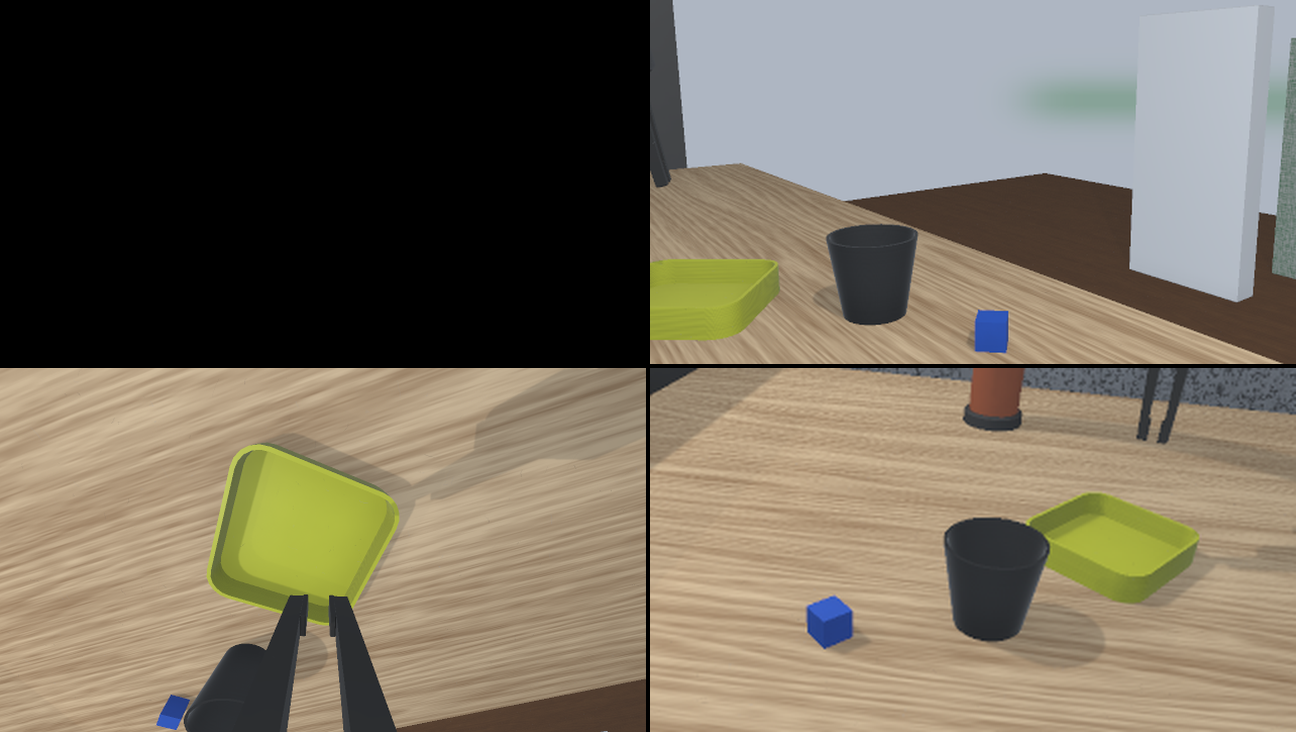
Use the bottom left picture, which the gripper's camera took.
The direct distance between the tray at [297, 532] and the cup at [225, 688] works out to 16.1 cm.
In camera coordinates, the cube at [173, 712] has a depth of 31.9 cm.
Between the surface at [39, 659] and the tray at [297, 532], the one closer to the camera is the tray at [297, 532].
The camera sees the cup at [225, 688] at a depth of 23.5 cm.
